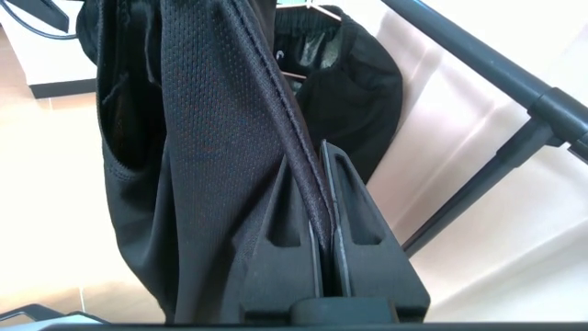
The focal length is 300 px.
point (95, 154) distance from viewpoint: 133.1 centimetres
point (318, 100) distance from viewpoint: 55.9 centimetres
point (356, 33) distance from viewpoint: 52.5 centimetres
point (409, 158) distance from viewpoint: 67.8 centimetres
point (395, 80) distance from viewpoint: 56.8 centimetres
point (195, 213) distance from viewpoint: 14.1 centimetres
